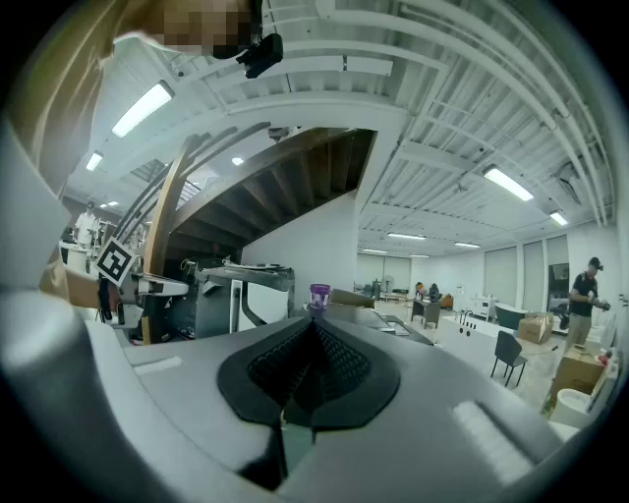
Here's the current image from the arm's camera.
(1) From this vantage point, how far off is the surface at 401,257, in metres? Just the number.
Solution: 5.09
(2) What is the distance between the camera and the surface at 236,259, in metres? Just the number.
Solution: 2.25
(3) So how far away from us is the surface at 295,158 in this picture, in metres? Just the number.
Solution: 1.21
